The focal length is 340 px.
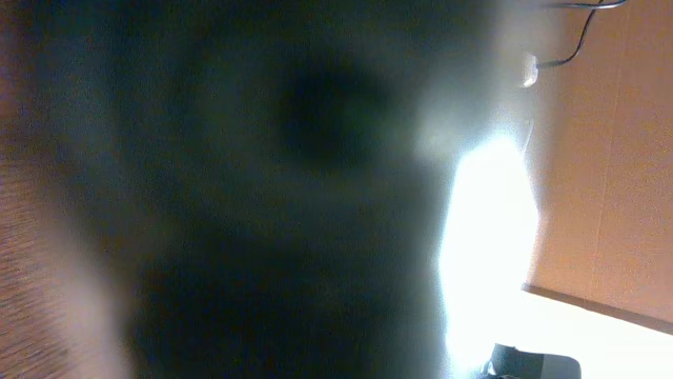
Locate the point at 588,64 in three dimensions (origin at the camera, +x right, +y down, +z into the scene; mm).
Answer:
(538, -269, 725)

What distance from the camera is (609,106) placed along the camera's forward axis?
0.730 meters

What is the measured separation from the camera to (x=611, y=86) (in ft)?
2.358

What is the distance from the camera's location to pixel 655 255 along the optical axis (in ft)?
2.476

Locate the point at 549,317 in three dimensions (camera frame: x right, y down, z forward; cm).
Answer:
(57.1, 34.3, 91.2)

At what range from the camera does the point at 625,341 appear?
0.829 meters

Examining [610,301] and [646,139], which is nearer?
[646,139]

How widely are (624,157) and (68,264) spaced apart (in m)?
0.958

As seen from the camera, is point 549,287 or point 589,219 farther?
point 549,287

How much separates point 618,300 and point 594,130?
422 mm

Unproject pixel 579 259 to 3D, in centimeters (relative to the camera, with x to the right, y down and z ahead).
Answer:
(60.1, 17.2, 83.8)

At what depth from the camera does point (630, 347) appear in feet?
2.708

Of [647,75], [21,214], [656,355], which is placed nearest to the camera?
[21,214]

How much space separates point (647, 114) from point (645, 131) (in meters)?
0.035

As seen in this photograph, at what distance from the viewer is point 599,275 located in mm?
826

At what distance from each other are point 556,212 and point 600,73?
325mm

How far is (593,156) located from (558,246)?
0.777 ft

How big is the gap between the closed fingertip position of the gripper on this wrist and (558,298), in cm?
101.2

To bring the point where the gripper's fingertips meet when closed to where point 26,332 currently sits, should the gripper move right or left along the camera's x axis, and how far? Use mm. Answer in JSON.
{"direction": "left", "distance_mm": 95}

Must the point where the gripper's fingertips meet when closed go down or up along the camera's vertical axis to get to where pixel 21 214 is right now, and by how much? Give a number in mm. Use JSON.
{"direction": "up", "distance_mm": 26}

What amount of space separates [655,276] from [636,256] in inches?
2.24

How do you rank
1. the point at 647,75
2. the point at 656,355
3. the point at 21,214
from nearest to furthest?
the point at 21,214 < the point at 647,75 < the point at 656,355

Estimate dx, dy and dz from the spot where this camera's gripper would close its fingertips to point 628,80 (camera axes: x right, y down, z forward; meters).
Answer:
(0.606, -0.262, 0.608)

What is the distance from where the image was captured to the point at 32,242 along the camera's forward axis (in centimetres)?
10.4

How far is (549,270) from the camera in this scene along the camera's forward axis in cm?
88.1

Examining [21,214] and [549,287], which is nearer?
[21,214]

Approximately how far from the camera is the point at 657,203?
729 mm
